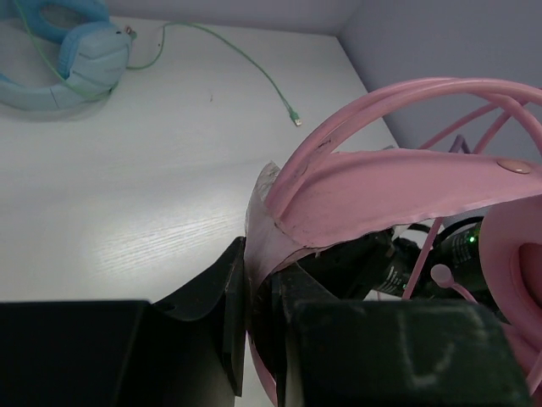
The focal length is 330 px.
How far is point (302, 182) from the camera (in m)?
0.12
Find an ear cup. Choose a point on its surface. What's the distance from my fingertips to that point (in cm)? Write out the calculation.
Where the fingertips would meet: pixel (260, 244), depth ≈ 14.9 cm
Ear cup: pixel (70, 44), depth ≈ 42.8 cm
Ahead = object depth - fingertip depth = 42.8 - 14.9 = 27.9 cm
Right of the fingertips ≈ -25.9 cm
Down from the fingertips ≈ -23.0 cm
Straight-line distance = √(ahead² + right² + down²) = √(27.9² + (-25.9)² + (-23.0)²) = 44.5 cm
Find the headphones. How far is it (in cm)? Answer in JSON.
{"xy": [95, 48], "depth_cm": 43.7}
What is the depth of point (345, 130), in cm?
11.7
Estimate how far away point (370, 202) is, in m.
0.11
